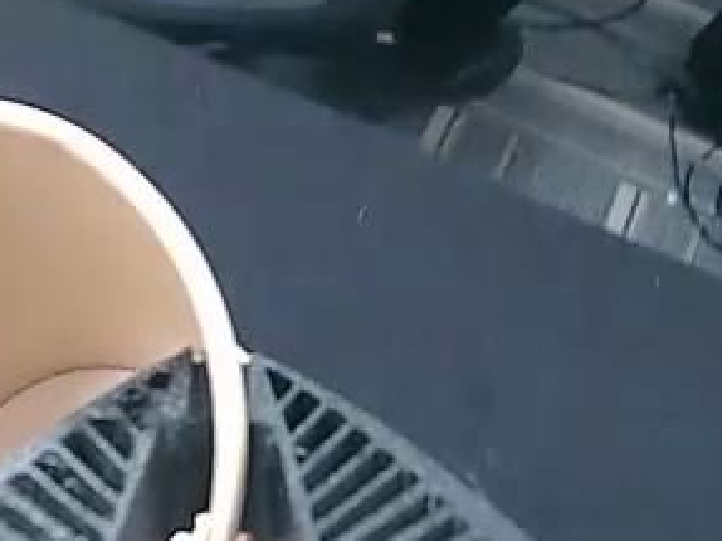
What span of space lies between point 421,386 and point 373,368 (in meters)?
0.017

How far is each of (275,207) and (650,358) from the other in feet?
0.461

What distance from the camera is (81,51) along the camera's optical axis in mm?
438

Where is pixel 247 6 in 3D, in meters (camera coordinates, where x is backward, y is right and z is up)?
(-0.717, -0.072, 0.169)

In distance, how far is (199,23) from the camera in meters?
0.719

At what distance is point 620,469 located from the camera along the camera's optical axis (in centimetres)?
38.3

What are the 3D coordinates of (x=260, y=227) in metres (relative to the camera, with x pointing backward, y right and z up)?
(-0.408, -0.036, 0.015)

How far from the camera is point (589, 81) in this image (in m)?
1.275

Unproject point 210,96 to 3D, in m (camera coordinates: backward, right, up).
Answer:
(-0.437, -0.058, 0.067)

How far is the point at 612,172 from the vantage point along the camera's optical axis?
4.007 feet

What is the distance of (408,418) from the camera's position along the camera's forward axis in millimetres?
381

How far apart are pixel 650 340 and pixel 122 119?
0.209m

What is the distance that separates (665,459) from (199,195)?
0.183 m

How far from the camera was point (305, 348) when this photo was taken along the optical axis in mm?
388

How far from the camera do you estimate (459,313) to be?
15.81 inches

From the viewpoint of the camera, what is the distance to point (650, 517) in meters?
0.377

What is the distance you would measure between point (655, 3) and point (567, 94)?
0.612ft

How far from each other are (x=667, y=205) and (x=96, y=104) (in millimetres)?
885
